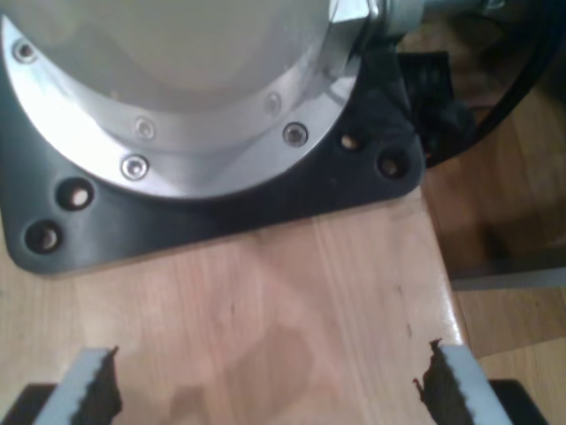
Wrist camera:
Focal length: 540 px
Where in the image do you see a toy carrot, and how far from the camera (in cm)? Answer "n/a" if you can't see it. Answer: n/a
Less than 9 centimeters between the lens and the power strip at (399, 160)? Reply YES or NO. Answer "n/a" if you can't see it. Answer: n/a
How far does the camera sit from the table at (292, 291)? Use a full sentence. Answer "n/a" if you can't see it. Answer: The table at (292, 291) sits 19.1 centimeters from the camera.
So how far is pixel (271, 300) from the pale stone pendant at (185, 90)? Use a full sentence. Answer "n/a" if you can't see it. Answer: n/a
